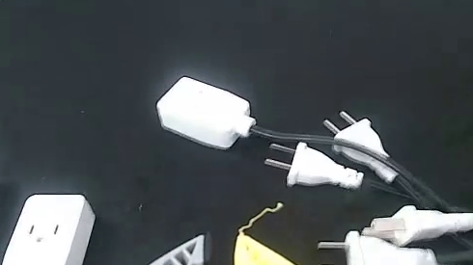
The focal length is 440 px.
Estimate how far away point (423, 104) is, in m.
0.28
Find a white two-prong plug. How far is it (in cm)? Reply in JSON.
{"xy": [311, 169], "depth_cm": 23.5}
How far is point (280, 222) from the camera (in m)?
0.23
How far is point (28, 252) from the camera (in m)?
0.20
